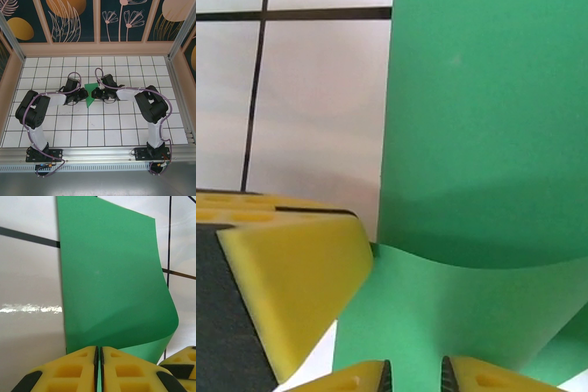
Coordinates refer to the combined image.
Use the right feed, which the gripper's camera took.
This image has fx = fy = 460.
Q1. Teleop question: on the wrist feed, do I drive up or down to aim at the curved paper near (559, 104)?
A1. up

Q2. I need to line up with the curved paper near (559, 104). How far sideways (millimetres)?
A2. right by 33 millimeters

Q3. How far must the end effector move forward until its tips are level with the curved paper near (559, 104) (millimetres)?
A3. 37 millimeters

